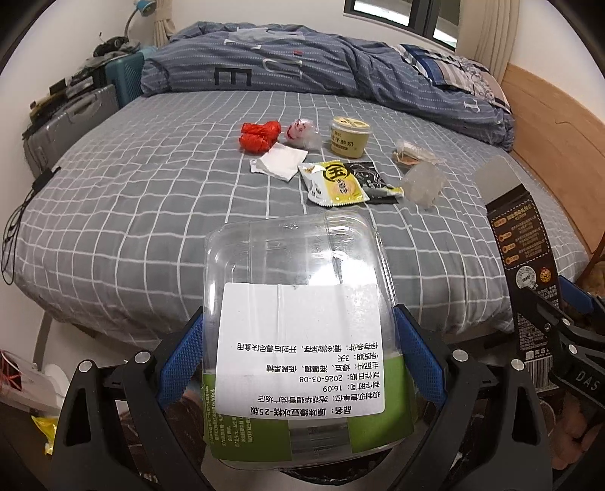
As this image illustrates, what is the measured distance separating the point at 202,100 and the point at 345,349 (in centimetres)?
86.6

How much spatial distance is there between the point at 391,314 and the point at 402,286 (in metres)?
0.171

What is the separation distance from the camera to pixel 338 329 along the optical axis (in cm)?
9.4

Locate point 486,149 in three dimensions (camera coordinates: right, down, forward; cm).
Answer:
(87.9, -46.9, 76.3)

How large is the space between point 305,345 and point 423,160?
0.455 meters

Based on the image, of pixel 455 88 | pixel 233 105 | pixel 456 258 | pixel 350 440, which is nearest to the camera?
pixel 350 440

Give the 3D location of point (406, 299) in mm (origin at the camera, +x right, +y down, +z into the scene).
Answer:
(125, 61, 250)

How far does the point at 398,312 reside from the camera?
0.329 feet

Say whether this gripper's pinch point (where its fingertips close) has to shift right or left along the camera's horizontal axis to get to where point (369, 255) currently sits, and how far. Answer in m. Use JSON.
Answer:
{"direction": "right", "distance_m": 0.035}

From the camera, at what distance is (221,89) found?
734mm

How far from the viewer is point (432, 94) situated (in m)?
0.723

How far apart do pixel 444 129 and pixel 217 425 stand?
1138 mm

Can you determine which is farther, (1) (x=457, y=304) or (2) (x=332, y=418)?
(1) (x=457, y=304)

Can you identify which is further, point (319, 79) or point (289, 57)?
point (319, 79)

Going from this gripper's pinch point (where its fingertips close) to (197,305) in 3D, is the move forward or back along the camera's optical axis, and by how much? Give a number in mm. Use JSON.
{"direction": "forward", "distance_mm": 109}

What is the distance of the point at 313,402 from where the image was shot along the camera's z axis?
77mm

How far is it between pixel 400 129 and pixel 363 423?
0.800 m

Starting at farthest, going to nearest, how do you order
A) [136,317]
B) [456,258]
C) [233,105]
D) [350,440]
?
[233,105] > [456,258] > [136,317] > [350,440]

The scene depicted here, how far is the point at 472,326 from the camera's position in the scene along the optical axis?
0.284 metres

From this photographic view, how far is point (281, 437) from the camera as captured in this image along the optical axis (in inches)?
2.71

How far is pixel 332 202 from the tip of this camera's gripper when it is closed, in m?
0.215

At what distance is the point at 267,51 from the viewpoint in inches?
25.61

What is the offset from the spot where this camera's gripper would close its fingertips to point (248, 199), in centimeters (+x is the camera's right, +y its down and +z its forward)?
(-6.9, -10.0, 17.3)

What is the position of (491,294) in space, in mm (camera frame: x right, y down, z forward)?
(300, 72, 269)

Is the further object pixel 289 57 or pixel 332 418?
pixel 289 57

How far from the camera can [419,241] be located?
28.6 centimetres

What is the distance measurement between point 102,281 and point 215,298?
9.81 inches
